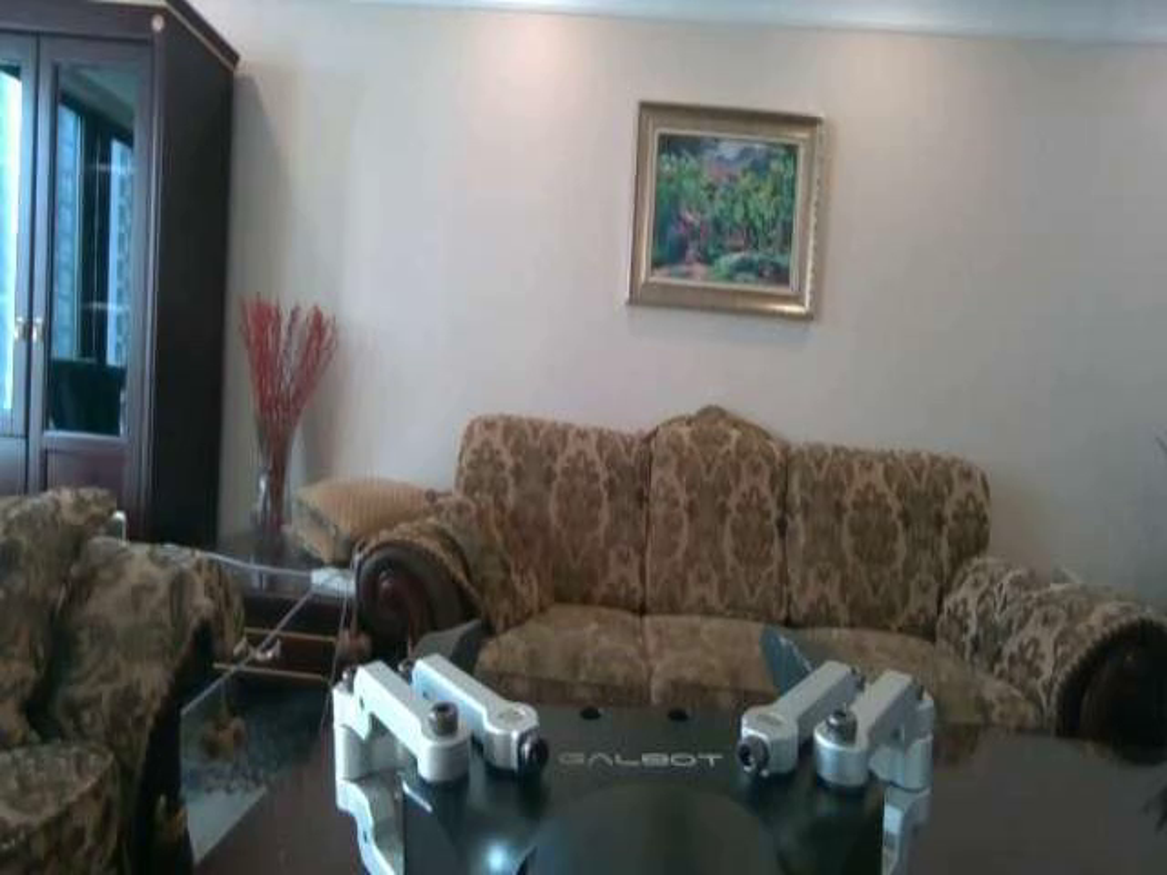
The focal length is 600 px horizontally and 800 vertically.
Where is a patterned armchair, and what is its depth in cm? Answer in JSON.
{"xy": [626, 564], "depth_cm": 219.3}
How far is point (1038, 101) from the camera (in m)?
2.474
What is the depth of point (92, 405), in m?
2.269
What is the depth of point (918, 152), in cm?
250.2
